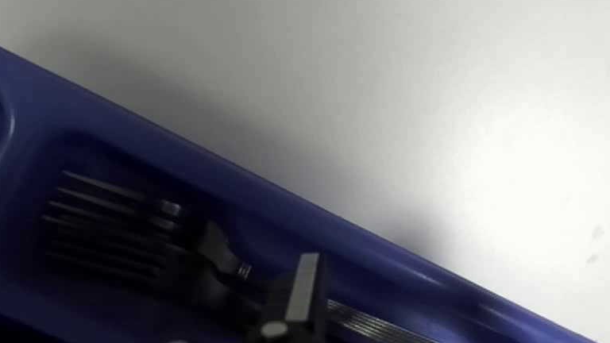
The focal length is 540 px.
1. How far into the scene is the point at (32,310), counting from the camera?
A: 19.8 centimetres
B: 13.4 centimetres
A
2. Which has the lower depth value, the point at (123,151) or the point at (606,187)?
A: the point at (123,151)
B: the point at (606,187)
A
3. I'd like the distance from the camera to the point at (415,239).
A: 24.7 centimetres
B: 13.1 centimetres
C: 6.9 centimetres
D: 46.7 centimetres
A
4. What's the distance to the point at (253,126) from the camera position?
A: 41.5 centimetres
B: 69.7 centimetres
C: 24.7 centimetres
D: 14.7 centimetres
C
